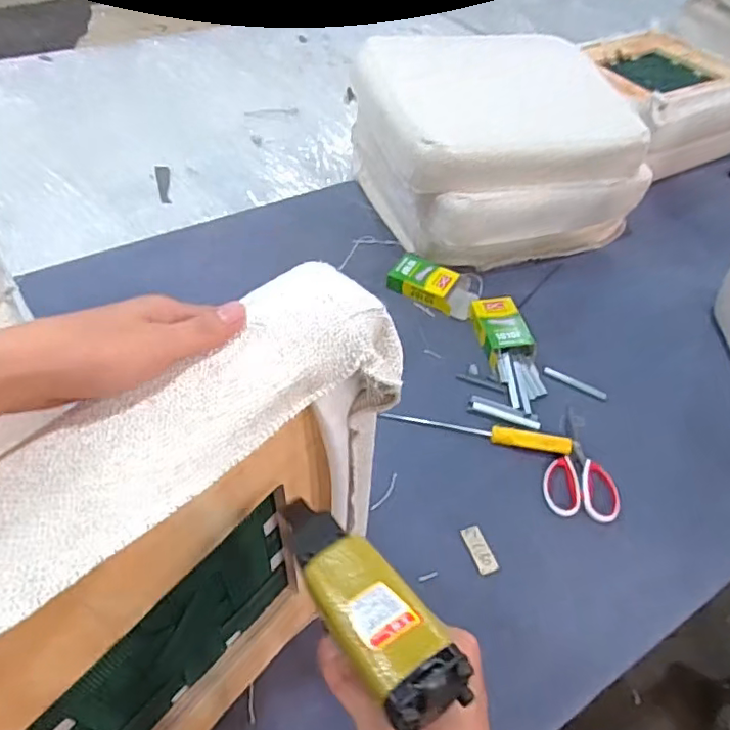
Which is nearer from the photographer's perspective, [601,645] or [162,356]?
[162,356]

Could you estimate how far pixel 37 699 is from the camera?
0.32 meters

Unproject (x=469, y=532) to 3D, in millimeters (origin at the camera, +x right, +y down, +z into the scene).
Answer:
(135, 216, 768)

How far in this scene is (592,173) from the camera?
1024 millimetres

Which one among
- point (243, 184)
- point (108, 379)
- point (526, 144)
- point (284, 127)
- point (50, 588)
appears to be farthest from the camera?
point (284, 127)

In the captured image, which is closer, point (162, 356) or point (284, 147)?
point (162, 356)

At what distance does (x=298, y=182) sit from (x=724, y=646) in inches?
60.51

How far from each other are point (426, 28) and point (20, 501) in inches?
91.68

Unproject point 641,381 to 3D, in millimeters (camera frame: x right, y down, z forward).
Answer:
(443, 27, 952)

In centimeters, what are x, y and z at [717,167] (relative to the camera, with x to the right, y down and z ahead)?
(82.5, -46.4, 139.4)

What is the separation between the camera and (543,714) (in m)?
0.67

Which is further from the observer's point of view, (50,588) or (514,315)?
(514,315)

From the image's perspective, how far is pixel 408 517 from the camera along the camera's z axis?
78.3 centimetres

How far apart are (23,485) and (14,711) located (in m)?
0.12

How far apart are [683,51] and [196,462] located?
1605 mm

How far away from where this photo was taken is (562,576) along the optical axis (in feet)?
2.49

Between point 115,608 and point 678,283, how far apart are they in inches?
41.49

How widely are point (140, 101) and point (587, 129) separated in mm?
1256

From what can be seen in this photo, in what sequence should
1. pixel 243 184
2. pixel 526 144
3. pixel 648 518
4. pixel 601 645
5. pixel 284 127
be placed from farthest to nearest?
pixel 284 127
pixel 243 184
pixel 526 144
pixel 648 518
pixel 601 645

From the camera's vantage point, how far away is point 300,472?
441 mm

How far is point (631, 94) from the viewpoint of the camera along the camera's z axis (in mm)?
1327

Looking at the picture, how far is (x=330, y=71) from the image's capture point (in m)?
1.90

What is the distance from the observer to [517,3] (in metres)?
2.25
